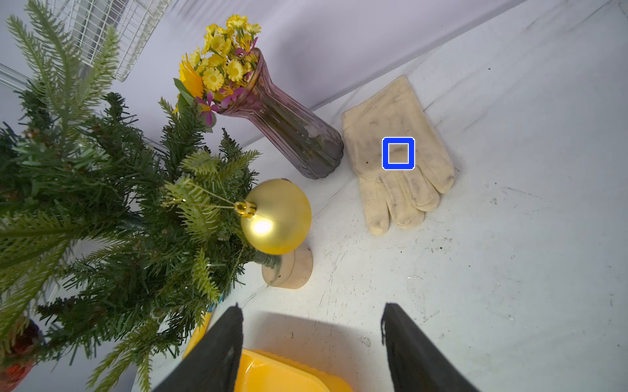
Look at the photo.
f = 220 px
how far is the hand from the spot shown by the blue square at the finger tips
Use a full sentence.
The gap between the jaw tips and the spot shown by the blue square is about 30.2 cm.
